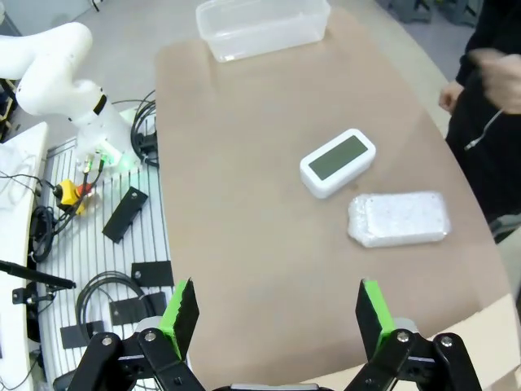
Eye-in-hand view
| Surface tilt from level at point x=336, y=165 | 1 deg |
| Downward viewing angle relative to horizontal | 64 deg |
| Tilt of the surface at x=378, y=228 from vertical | 89 deg |
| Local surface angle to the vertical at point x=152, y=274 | 84 deg |
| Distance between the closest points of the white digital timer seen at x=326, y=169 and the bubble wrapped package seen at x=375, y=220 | 34 mm |
